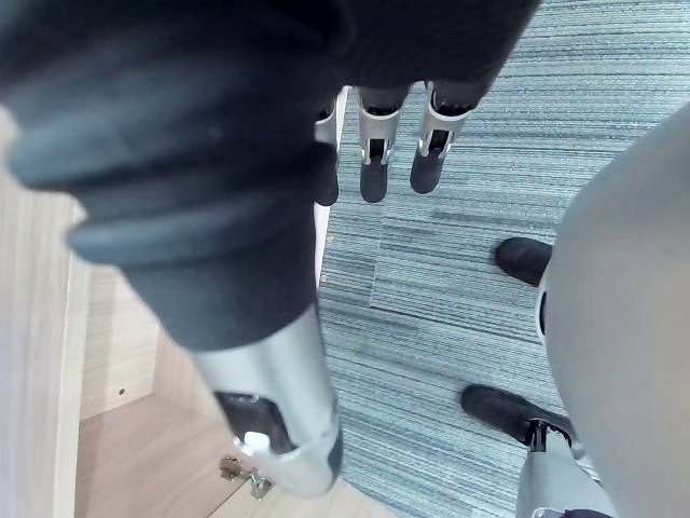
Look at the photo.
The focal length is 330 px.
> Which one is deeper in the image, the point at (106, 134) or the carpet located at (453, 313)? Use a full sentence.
Checking the carpet located at (453, 313) against the point at (106, 134), the farther from the camera turns out to be the carpet located at (453, 313).
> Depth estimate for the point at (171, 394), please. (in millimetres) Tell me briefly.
The depth of the point at (171, 394) is 738 millimeters.
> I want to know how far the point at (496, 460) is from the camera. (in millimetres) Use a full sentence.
The range from the camera to the point at (496, 460) is 566 millimeters.
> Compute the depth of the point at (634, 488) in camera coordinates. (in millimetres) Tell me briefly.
The point at (634, 488) sits 138 millimeters from the camera.
